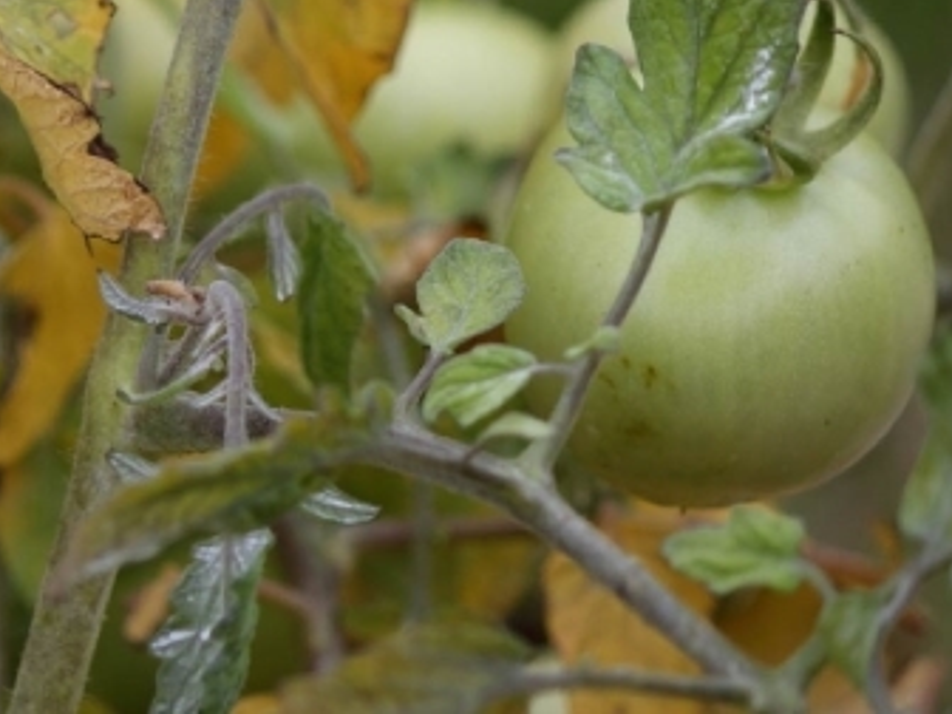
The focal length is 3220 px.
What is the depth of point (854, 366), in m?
0.541
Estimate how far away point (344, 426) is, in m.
0.474
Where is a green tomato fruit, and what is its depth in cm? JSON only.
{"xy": [729, 327], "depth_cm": 53.4}
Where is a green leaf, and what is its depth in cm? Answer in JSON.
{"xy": [208, 497], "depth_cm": 45.6}
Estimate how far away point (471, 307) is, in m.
0.505
